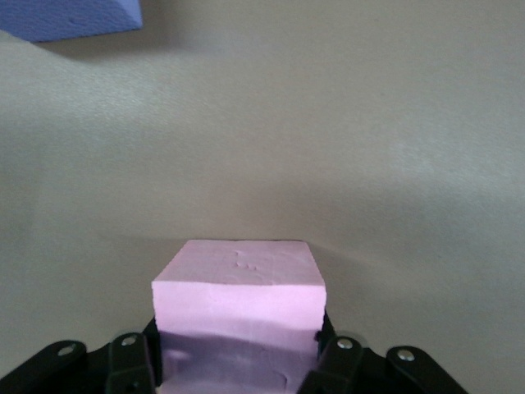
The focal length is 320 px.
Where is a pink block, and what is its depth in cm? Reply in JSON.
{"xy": [239, 304], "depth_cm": 11.1}
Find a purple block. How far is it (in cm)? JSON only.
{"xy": [35, 20], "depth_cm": 13.7}
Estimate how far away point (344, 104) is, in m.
0.160
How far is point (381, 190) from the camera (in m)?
0.166
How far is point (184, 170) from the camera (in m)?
0.165
